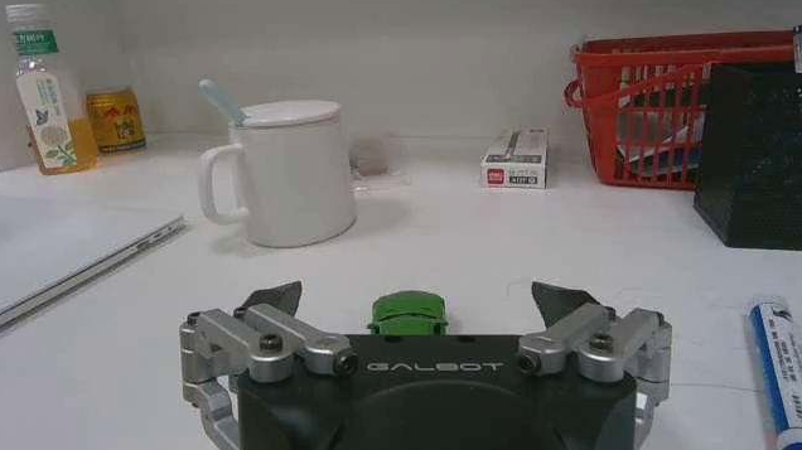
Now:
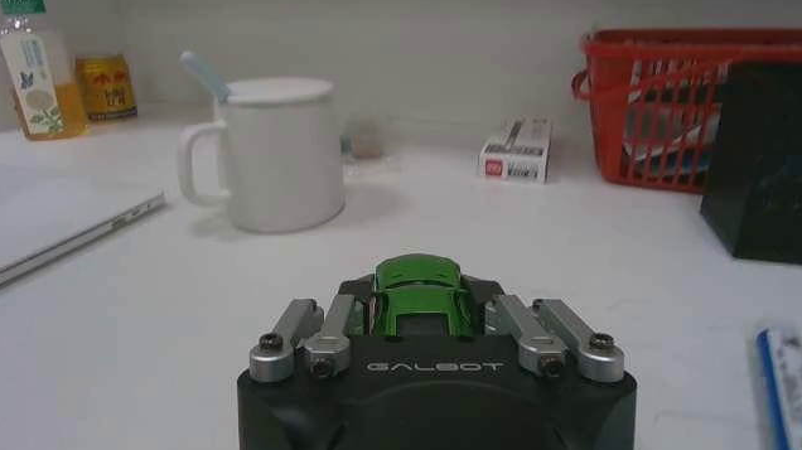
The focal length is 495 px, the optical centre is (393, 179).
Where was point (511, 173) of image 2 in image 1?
[512, 180]
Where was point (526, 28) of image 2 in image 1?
[517, 43]
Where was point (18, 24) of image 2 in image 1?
[32, 64]
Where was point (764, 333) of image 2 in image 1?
[757, 307]
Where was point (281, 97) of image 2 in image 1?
[294, 118]
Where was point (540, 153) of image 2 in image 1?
[538, 160]
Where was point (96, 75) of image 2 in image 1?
[106, 109]
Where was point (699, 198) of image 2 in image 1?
[691, 194]
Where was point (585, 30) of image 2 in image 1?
[574, 42]
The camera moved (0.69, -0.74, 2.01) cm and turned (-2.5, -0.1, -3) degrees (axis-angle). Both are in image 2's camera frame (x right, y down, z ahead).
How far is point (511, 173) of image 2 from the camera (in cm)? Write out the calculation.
Same point in image 1: (512, 180)
Lens distortion: small
With the camera's turn undone = (512, 180) rotated by (2.5, 0.1, 3) degrees = (513, 165)
Disparity in y = 165 - 173 = -8 px, too small to triangulate
Depth by eye ≈ 43.2 cm
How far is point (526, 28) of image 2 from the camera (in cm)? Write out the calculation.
Same point in image 1: (517, 43)
Lens distortion: small
With the camera's turn undone = (517, 43) rotated by (2.5, 0.1, 3) degrees = (527, 26)
Disparity in y = 26 - 28 = -2 px, too small to triangulate
Depth by eye ≈ 55.5 cm
